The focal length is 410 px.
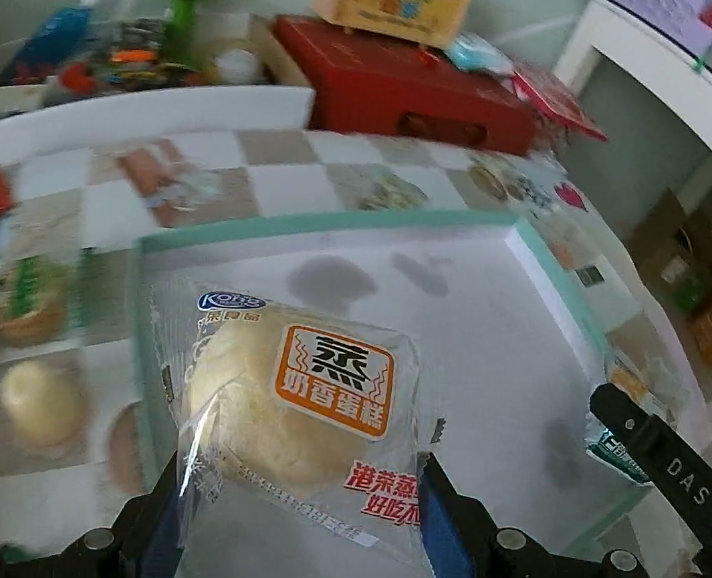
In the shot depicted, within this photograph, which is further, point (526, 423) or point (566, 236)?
point (566, 236)

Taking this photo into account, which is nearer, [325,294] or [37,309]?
[37,309]

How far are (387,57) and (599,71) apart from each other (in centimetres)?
67.7

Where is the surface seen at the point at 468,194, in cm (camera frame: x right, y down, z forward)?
(10.5, -9.0, 36.6)

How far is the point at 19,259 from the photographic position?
196mm

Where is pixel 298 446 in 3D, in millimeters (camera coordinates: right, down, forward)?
(-13, 35, 87)

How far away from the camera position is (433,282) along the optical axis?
27.8 cm

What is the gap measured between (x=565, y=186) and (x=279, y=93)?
1.173ft

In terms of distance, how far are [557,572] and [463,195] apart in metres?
0.335

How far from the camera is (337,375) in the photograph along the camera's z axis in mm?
99

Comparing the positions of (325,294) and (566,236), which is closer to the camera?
(325,294)

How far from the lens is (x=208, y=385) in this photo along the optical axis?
9.3 centimetres

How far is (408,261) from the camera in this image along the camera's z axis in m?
0.283

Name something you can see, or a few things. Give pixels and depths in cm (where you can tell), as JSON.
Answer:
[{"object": "green dumbbell", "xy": [186, 7]}, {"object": "red rectangular box", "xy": [410, 85], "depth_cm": 43.9}]

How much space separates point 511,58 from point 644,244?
1.263 meters

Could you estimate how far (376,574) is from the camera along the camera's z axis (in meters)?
0.153

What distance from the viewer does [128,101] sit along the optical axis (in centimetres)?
28.1

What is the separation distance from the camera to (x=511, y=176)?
16.41 inches
